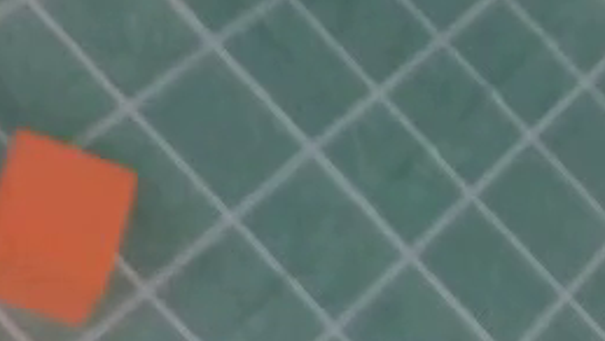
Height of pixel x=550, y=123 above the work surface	0.0 in
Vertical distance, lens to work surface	15.1 in
